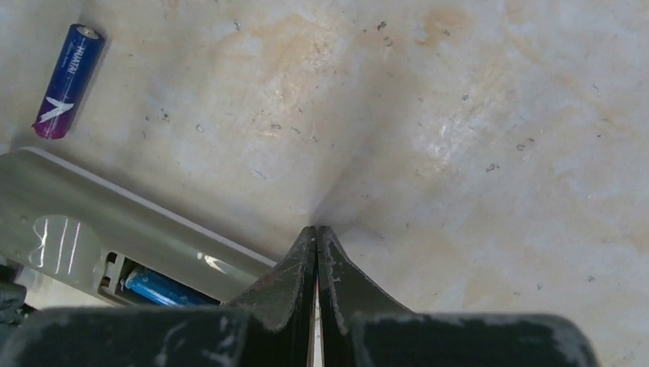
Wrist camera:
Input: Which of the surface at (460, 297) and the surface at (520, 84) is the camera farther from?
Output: The surface at (460, 297)
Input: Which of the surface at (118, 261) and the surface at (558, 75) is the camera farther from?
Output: The surface at (118, 261)
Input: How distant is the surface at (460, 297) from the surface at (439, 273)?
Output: 1.4 cm
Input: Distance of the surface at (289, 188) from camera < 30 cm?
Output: Yes
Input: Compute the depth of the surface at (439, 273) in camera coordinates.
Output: 15.2 cm
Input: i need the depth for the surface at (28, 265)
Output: 14.9 cm
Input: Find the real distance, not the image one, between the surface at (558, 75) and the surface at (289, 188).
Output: 9.7 cm
